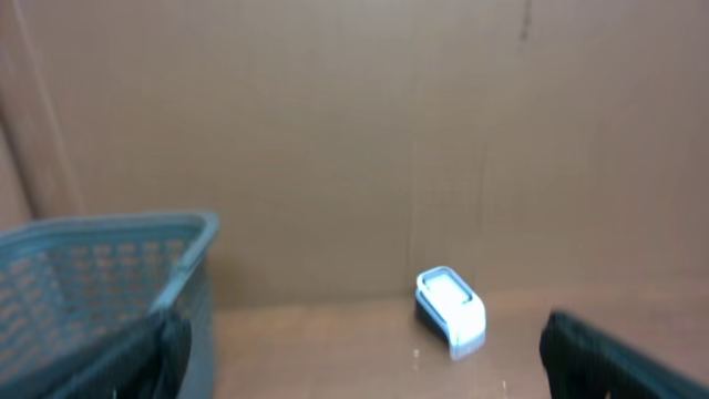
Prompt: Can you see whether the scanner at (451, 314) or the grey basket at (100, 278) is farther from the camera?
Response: the scanner

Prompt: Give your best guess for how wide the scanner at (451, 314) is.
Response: 10.6 cm

